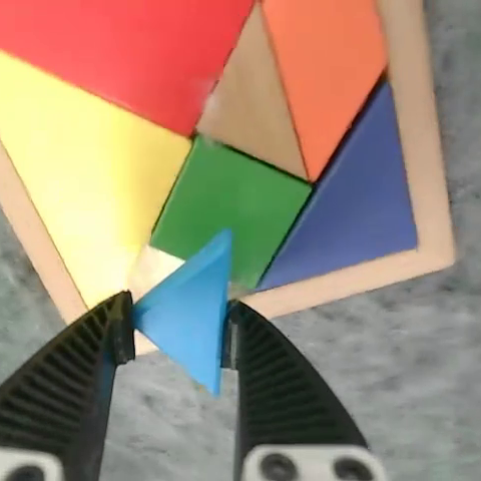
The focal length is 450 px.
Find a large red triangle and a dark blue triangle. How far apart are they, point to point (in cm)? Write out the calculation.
Large red triangle: pixel (126, 51), depth ≈ 12.2 cm
Dark blue triangle: pixel (356, 205), depth ≈ 13.5 cm
Offset across the image ≈ 7.8 cm
Depth offset = 13.5 - 12.2 = 1.3 cm
Total distance = √(offset across the image² + depth offset²) = √(7.8² + 1.3²) = 7.9 cm
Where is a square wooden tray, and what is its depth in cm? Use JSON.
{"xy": [431, 150], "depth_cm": 12.8}
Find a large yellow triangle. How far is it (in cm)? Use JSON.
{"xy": [76, 191], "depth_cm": 13.9}
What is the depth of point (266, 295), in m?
0.147
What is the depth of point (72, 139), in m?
0.133
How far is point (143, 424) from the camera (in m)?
0.179
